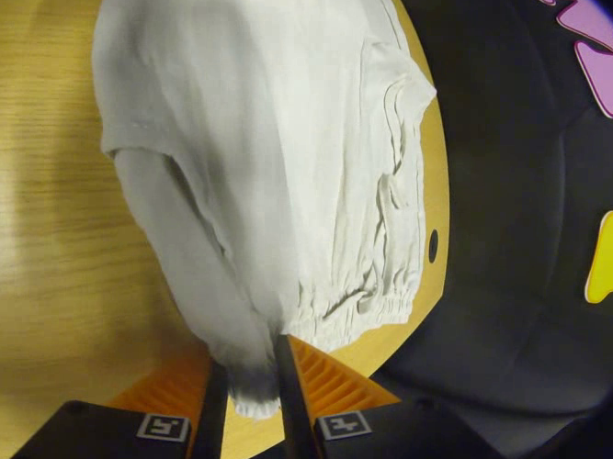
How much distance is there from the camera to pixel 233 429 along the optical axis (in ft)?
0.450

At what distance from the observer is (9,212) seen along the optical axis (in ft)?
0.191

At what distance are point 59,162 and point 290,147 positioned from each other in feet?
0.374

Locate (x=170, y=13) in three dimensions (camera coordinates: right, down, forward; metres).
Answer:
(-0.051, -0.106, 0.083)

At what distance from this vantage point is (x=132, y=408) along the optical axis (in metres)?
0.061

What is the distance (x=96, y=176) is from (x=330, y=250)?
0.138m

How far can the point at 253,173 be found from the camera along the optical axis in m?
0.126

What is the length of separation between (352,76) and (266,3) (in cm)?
9.0

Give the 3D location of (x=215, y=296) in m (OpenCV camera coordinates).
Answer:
(-0.034, 0.030, 0.106)

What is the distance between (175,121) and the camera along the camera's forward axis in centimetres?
9.5

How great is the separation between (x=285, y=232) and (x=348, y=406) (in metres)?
0.096

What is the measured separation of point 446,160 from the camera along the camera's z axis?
1.576 feet

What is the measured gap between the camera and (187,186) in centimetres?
9.8

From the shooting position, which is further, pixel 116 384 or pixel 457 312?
pixel 457 312

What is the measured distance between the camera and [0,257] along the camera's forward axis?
56 millimetres

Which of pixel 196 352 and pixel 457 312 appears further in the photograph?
pixel 457 312

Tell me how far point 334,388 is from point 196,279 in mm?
68

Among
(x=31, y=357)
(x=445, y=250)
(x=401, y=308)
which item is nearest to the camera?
(x=31, y=357)

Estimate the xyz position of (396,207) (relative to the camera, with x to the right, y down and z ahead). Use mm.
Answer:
(86, -22, 268)

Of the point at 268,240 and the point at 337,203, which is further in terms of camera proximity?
the point at 337,203

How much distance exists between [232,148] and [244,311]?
0.078 metres

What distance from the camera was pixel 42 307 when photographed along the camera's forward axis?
6.8 cm

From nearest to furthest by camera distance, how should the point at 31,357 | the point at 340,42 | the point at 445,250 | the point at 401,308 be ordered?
the point at 31,357 → the point at 340,42 → the point at 401,308 → the point at 445,250
